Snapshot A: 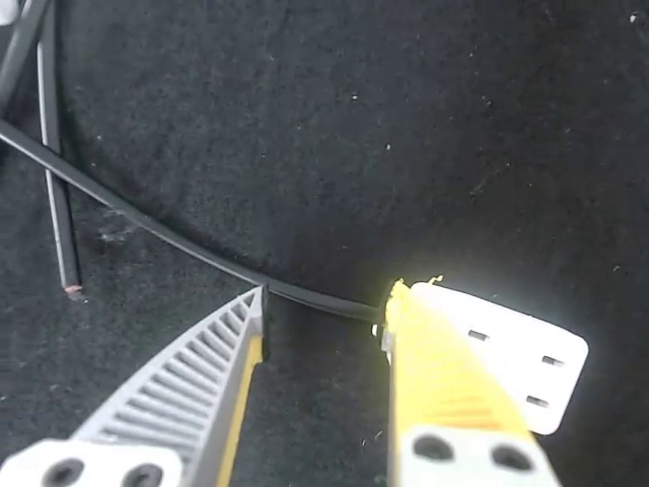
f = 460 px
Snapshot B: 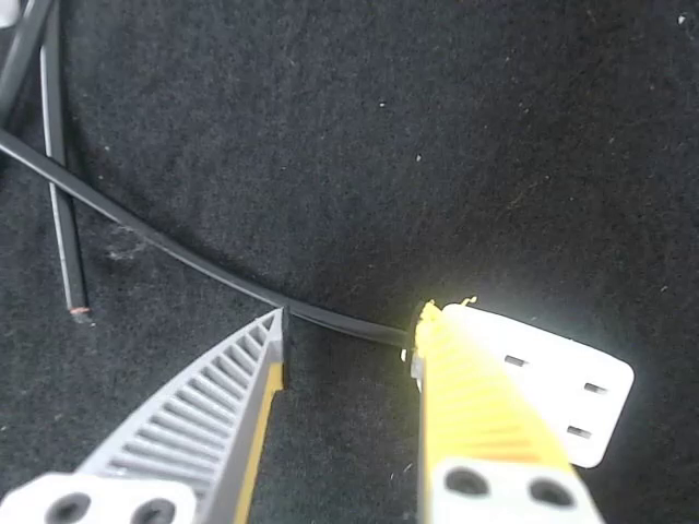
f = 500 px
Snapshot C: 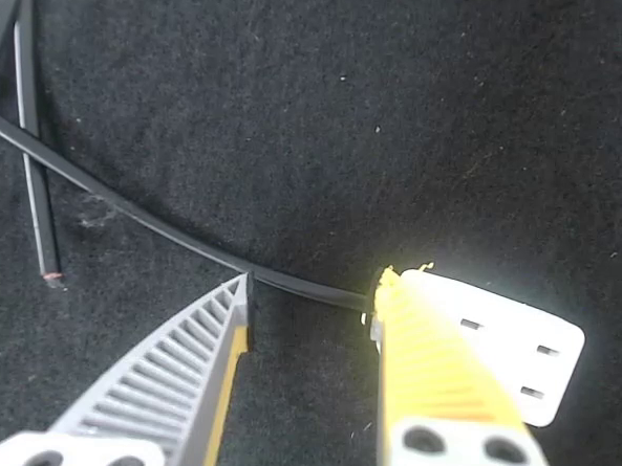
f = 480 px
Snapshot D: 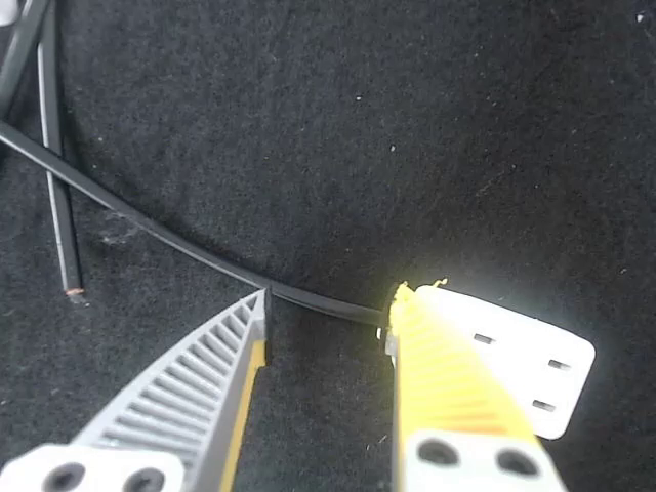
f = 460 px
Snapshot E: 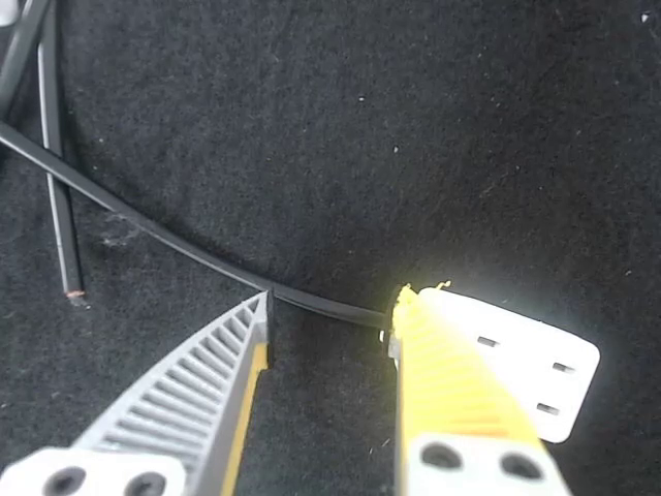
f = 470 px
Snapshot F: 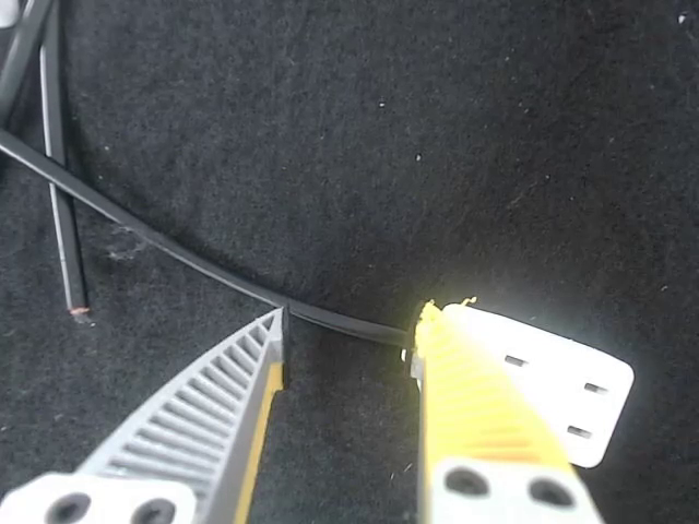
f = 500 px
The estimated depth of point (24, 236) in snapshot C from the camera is 0.133 m.
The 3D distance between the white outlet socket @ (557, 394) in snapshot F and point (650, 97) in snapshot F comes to 0.087 m.
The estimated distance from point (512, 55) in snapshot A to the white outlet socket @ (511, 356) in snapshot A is 0.087 m.
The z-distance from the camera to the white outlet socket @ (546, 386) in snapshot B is 0.123 m.
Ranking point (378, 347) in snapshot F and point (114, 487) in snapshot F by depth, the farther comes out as point (378, 347) in snapshot F.
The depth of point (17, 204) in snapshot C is 0.132 m.
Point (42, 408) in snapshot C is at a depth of 0.139 m.
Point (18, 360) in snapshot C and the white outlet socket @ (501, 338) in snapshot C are 0.134 m apart.
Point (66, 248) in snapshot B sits 0.132 m from the camera.
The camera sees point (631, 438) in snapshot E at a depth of 0.150 m.
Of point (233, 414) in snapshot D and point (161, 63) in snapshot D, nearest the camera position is point (233, 414) in snapshot D.
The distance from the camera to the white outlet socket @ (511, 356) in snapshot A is 0.125 m.
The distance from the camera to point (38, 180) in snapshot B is 0.132 m.
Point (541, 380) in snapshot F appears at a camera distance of 0.123 m.
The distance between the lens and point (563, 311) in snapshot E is 0.145 m.
